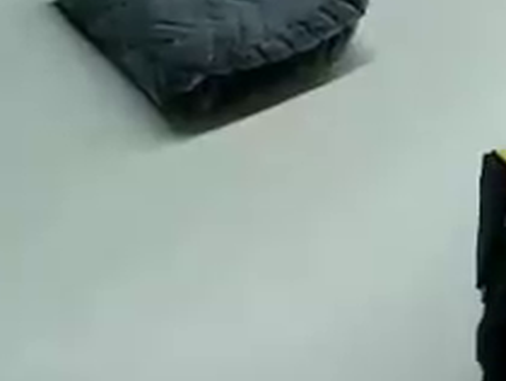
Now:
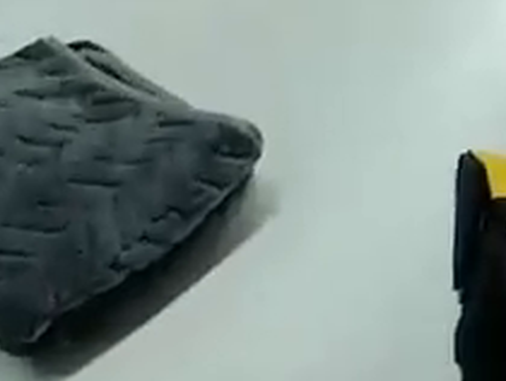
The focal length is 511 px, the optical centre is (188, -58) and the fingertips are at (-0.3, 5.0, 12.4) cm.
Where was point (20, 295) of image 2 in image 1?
[186, 52]
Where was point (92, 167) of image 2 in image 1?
out of view
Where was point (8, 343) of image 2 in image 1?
[160, 94]
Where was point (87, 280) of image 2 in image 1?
[237, 54]
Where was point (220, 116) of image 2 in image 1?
out of view
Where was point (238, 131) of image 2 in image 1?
out of view
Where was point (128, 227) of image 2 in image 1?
[270, 26]
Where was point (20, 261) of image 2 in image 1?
[189, 30]
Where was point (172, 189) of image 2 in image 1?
[303, 11]
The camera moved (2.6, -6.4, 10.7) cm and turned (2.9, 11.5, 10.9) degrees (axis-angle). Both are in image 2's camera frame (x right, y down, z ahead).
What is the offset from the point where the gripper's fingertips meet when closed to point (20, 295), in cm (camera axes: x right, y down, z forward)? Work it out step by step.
In image 1: (186, 52)
Lens distortion: too large to triangulate
Depth by eye ≈ 16.3 cm
Right of the camera ≈ -6.8 cm
Down from the camera ≈ 14.3 cm
From the fingertips = (right, down, depth) − fingertips = (-6.8, 14.3, 16.3) − (-0.3, 5.0, 12.4) = (-6.5, 9.3, 3.9) cm
Between the fingers? no
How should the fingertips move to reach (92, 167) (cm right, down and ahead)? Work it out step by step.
In image 1: out of view, so can't triangulate
Depth by eye ≈ 23.7 cm
Right of the camera ≈ -4.8 cm
Down from the camera ≈ 11.3 cm
From the fingertips = (right, down, depth) − fingertips = (-4.8, 11.3, 23.7) − (-0.3, 5.0, 12.4) = (-4.5, 6.3, 11.3) cm
Between the fingers? no
